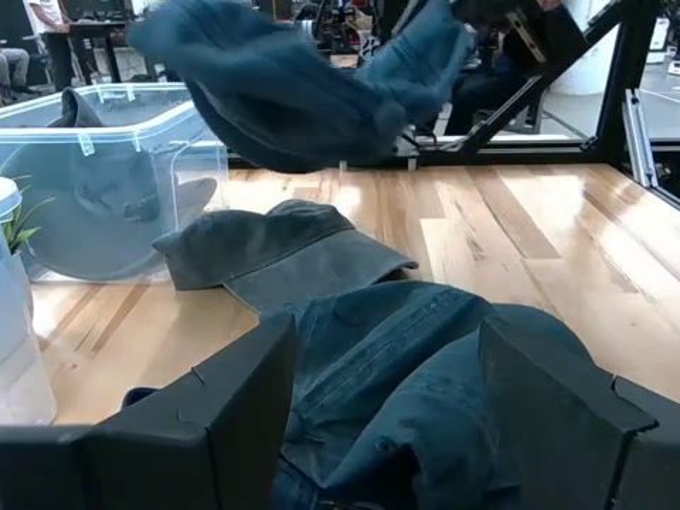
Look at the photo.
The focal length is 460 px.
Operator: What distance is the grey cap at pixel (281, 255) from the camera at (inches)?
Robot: Roughly 16 inches.
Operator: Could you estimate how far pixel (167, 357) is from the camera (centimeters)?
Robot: Looks like 35 centimeters.
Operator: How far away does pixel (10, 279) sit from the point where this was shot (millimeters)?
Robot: That's 256 millimeters.
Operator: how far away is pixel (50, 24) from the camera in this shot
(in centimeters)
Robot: About 388 centimeters from the camera.
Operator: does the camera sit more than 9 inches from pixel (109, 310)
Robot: yes
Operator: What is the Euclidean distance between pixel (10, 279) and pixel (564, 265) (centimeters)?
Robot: My estimate is 44 centimeters.
